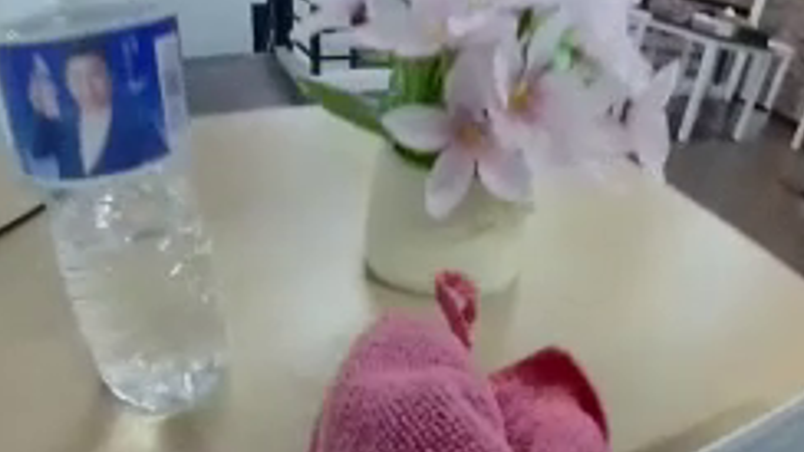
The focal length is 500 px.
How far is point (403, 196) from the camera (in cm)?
26.6
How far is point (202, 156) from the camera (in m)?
0.42
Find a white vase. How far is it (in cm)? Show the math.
Pixel: (413, 245)
Opposite edges: (368, 209), (515, 268)
Span in pixels = sqrt((515 - 368)^2 + (268 - 209)^2) = 158 px
Real span: about 9.4 cm
Distance = focal length * real span / span in pixels = 500 * 9.4 / 158 = 29.7 cm
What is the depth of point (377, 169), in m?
0.28
